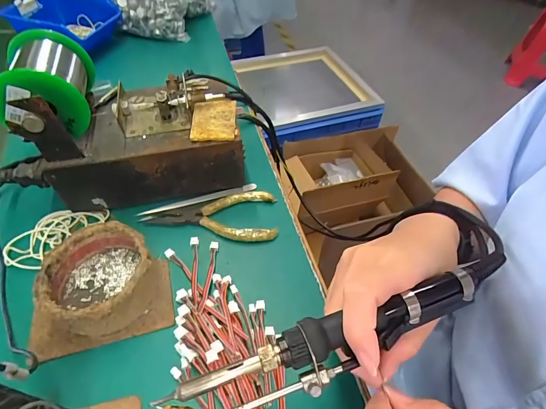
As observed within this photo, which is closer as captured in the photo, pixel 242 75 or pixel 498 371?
pixel 498 371

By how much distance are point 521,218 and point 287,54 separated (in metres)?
1.238

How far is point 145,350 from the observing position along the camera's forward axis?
26.0 centimetres

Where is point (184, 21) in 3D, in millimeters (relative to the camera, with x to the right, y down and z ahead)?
(-156, -323, 590)

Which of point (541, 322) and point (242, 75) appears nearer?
point (541, 322)

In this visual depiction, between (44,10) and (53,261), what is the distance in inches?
19.62

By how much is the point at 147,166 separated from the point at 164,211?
5.0cm

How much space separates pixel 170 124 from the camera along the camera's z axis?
33.0 cm

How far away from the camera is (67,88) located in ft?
0.885

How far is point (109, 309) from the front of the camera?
24.2 centimetres

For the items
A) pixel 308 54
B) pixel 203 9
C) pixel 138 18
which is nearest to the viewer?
pixel 138 18

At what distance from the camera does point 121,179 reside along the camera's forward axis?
316 mm

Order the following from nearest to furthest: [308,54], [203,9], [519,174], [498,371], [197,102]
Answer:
[498,371], [519,174], [197,102], [203,9], [308,54]

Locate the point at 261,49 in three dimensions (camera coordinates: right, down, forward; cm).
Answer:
(-5.1, -68.9, 148.4)

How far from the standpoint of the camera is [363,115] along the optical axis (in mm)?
1122

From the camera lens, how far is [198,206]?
34.6 cm

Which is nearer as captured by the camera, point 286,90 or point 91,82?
point 91,82

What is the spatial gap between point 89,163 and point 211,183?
114 mm

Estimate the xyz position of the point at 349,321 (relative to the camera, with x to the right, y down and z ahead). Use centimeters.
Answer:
(3.8, 5.9, 16.8)

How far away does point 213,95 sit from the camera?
33.5 cm

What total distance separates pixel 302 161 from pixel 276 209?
647 mm

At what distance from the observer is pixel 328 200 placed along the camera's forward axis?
84.6 cm
